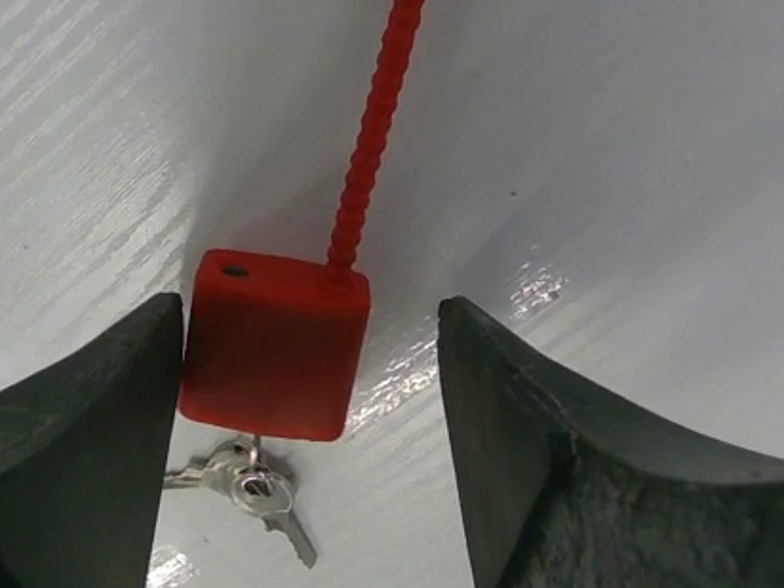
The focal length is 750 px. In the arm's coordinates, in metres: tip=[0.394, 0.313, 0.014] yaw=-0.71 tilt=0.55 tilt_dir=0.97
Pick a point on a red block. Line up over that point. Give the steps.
Red block: at (274, 322)
Spot straight below the gripper: (309, 310)
Error right in the image: about -0.006 m
Error up in the image: about 0.004 m
Image right, in the arm's axes = (cos(yaw), sin(yaw)) = (cos(-0.71), sin(-0.71)) = (0.758, -0.652)
Image up, in the arm's axes = (-sin(yaw), cos(yaw)) = (0.652, 0.758)
Move = error right * image right + error up * image up = -0.006 * (0.758, -0.652) + 0.004 * (0.652, 0.758) = (-0.002, 0.007) m
Goal = tip + move = (0.394, 0.313) + (-0.002, 0.007) = (0.392, 0.320) m
Length of the move = sqrt((-0.002)^2 + 0.007^2) = 0.007 m
Lined up to begin with (within 0.02 m)? 0.007 < 0.02, so yes
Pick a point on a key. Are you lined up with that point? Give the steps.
Key: at (265, 493)
Spot straight below the gripper: (309, 310)
Error right in the image: about -0.012 m
Error up in the image: about -0.050 m
Image right, in the arm's axes = (cos(yaw), sin(yaw)) = (cos(-0.71), sin(-0.71)) = (0.758, -0.652)
Image up, in the arm's axes = (-sin(yaw), cos(yaw)) = (0.652, 0.758)
Move = error right * image right + error up * image up = -0.012 * (0.758, -0.652) + (-0.050) * (0.652, 0.758) = (-0.042, -0.030) m
Goal = tip + move = (0.394, 0.313) + (-0.042, -0.030) = (0.352, 0.283) m
Length of the move = sqrt((-0.042)^2 + (-0.030)^2) = 0.052 m
Lined up (within 0.02 m)? 0.052 >= 0.02, so no
